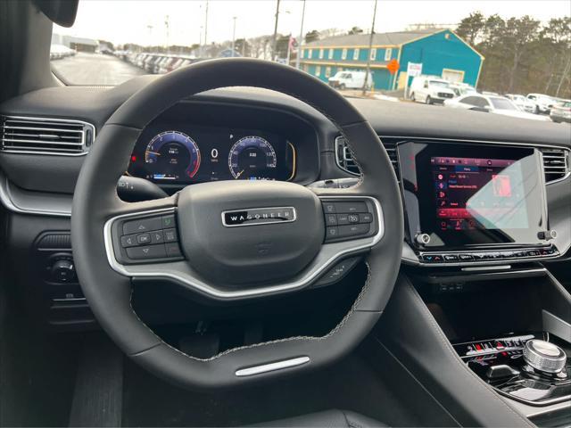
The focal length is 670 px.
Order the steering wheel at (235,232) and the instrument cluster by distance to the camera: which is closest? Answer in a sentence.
The steering wheel is in front.
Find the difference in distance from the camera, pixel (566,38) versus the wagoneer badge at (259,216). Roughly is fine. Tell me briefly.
72 cm behind.
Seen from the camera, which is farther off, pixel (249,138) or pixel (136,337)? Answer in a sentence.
The farther one is pixel (249,138).
